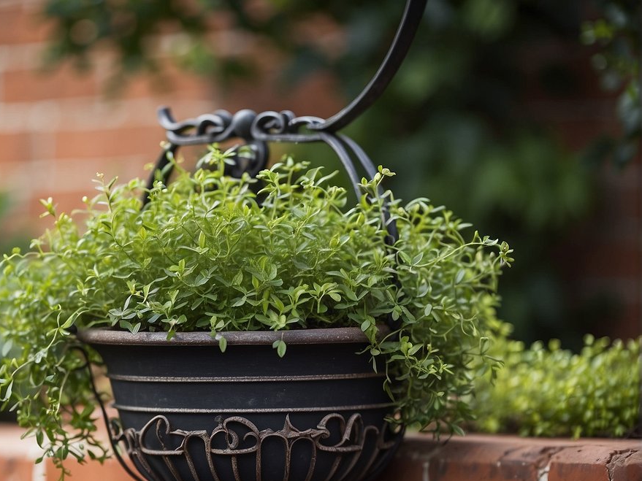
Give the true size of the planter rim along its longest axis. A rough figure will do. 34 cm
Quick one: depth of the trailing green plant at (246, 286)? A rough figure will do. 165 cm
